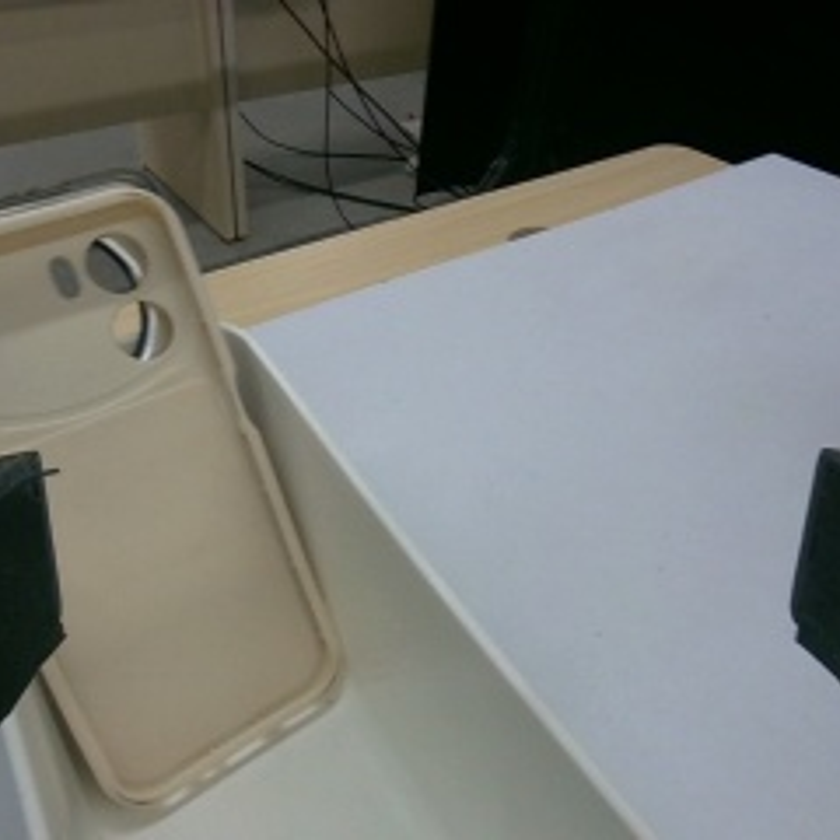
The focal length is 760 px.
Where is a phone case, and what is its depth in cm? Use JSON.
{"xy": [40, 288], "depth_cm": 21.3}
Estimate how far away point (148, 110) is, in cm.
157.6
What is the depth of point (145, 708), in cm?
22.3
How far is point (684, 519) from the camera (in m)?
0.314
